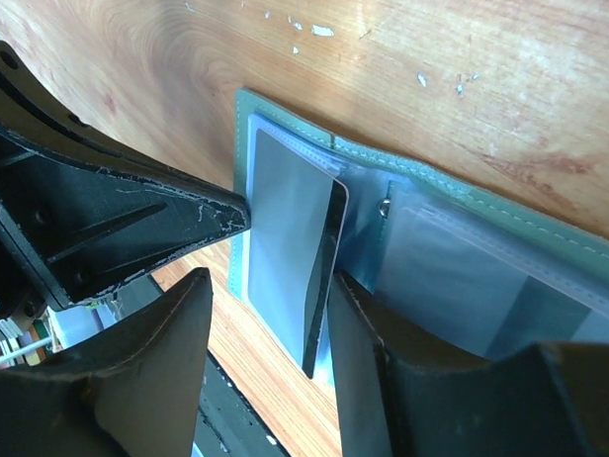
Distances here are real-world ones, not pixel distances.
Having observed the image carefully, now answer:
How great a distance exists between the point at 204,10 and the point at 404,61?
98mm

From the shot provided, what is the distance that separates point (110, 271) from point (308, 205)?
9.1 centimetres

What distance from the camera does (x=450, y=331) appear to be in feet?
0.42

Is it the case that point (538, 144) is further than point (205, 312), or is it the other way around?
point (205, 312)

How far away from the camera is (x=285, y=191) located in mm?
158

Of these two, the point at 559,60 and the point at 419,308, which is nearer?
the point at 559,60

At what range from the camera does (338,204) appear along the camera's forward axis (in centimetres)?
13.7

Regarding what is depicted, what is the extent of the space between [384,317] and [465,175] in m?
0.04

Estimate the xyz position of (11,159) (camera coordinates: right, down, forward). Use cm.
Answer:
(-10.3, -2.4, 14.0)

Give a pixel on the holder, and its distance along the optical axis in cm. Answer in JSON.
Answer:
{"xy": [545, 240], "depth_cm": 10.3}

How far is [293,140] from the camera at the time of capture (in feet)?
0.49

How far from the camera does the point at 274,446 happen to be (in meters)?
0.24

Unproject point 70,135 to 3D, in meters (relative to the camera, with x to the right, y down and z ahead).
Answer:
(-0.091, -0.036, 0.157)

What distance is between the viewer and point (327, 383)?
186mm

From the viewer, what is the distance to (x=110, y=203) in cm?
16.0

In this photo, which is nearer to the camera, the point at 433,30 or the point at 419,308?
the point at 433,30

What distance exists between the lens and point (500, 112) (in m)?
0.10

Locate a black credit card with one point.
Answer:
[326,279]

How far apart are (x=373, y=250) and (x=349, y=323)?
47 mm
